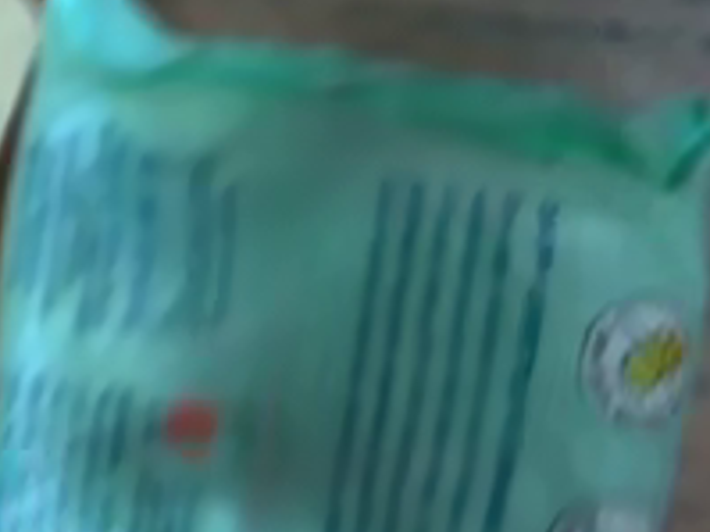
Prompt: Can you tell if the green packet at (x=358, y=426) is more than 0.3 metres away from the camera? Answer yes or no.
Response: no

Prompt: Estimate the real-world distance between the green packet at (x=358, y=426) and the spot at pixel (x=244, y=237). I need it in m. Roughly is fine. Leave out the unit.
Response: 0.02

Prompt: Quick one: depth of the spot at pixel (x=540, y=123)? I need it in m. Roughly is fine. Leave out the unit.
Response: 0.12

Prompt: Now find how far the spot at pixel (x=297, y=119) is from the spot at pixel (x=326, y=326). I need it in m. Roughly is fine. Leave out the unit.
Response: 0.02

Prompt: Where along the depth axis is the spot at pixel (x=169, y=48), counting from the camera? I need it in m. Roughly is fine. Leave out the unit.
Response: 0.13

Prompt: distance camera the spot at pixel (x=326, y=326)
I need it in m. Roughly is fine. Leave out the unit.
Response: 0.12

